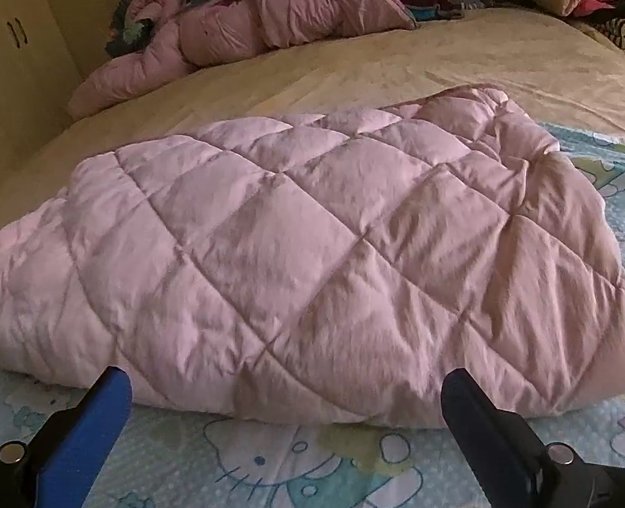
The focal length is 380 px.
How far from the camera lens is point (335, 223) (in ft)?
0.642

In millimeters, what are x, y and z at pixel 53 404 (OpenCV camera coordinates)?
(-206, 120, 237)

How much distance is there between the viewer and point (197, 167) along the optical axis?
0.858ft

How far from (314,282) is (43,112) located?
2650 millimetres

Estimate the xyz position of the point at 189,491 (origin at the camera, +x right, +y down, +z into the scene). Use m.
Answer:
(-0.069, 0.136, 0.179)

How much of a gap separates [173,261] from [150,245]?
0.024 m

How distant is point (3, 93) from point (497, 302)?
2.624m

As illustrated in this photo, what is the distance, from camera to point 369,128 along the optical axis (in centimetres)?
26.5

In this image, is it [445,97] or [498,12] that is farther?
[498,12]

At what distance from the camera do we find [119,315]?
0.636 feet

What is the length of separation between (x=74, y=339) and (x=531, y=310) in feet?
0.834

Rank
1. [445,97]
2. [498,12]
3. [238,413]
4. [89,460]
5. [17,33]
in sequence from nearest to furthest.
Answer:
1. [89,460]
2. [238,413]
3. [445,97]
4. [498,12]
5. [17,33]

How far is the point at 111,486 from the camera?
0.609 ft

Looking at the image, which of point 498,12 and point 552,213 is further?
point 498,12

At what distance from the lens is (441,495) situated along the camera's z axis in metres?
0.153

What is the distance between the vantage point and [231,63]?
3.626 ft

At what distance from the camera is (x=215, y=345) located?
0.581ft

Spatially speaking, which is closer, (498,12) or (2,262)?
(2,262)

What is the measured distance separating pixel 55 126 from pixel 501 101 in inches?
105.02

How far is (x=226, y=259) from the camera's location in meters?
0.193

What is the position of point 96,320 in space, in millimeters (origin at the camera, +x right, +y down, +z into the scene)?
(-127, 39, 197)

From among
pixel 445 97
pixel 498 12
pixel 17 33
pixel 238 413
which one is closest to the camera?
pixel 238 413

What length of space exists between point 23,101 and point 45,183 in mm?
1757
